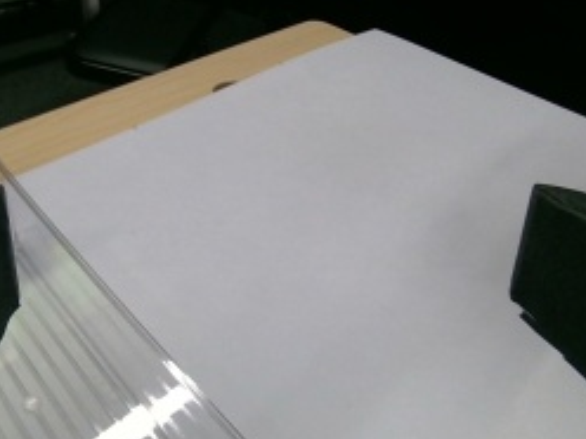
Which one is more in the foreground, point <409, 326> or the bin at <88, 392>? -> the bin at <88, 392>
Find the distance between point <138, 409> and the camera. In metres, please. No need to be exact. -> approximately 0.27 m
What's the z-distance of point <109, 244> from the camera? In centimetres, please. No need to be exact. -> approximately 36 cm
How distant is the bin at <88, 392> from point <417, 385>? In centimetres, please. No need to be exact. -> approximately 19 cm
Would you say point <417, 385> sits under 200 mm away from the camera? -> nope
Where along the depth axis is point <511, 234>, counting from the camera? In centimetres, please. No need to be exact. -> approximately 43 cm
